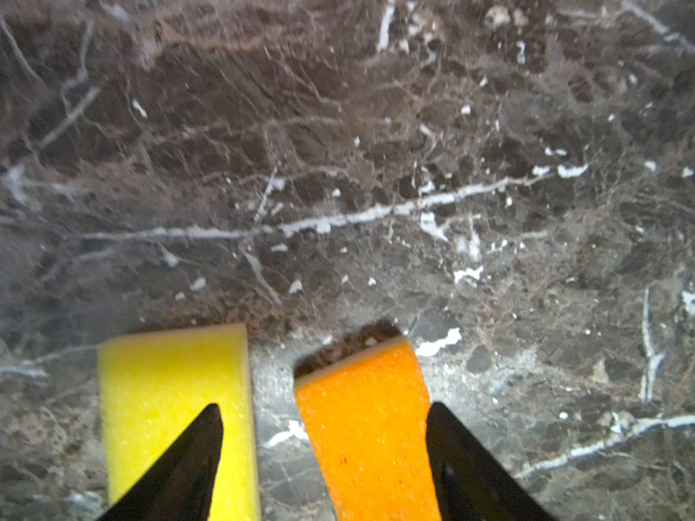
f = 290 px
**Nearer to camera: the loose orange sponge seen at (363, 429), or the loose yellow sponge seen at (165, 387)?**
The loose yellow sponge.

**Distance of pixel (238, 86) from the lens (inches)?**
6.3 inches.

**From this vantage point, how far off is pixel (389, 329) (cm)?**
18.3 centimeters.

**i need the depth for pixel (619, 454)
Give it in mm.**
216 millimeters.

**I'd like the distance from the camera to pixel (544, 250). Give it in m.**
0.200 meters.

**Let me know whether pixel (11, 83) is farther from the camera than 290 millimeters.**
Nope.

